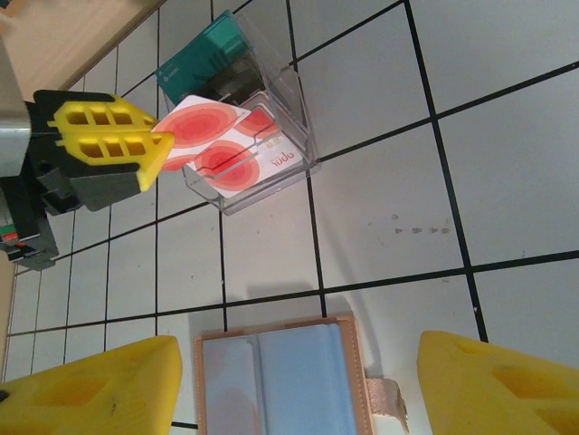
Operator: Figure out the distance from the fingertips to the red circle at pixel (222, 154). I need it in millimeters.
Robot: 216 mm
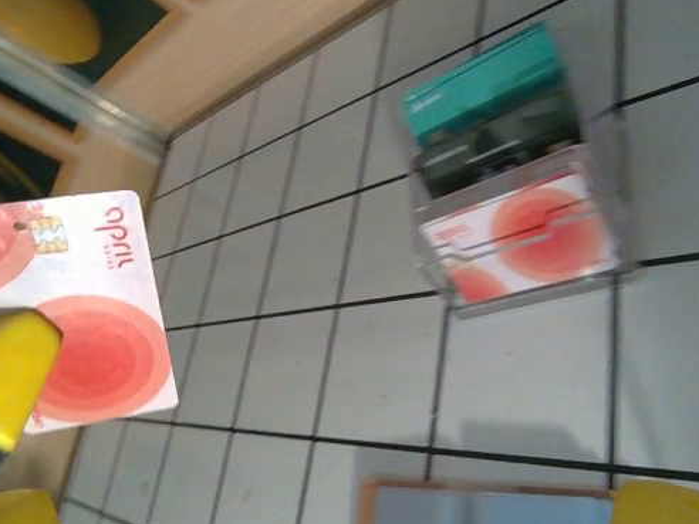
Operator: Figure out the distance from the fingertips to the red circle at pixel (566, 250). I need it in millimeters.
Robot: 232 mm
